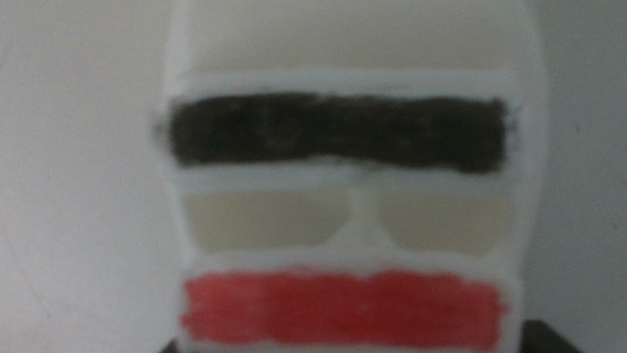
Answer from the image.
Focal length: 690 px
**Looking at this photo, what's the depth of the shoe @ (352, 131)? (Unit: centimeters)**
Relative to the camera, the shoe @ (352, 131) sits at a depth of 7.9 centimeters.

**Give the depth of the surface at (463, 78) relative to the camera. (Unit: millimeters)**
Looking through the camera, the surface at (463, 78) is about 80 millimeters away.

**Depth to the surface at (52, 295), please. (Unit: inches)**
The camera is separated from the surface at (52, 295) by 5.2 inches.

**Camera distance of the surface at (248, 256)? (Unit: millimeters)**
The surface at (248, 256) appears at a camera distance of 82 millimeters.

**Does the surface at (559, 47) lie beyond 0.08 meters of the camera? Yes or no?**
yes

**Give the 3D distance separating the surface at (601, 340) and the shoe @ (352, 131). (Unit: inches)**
Straight-line distance, the surface at (601, 340) to the shoe @ (352, 131): 3.0 inches.

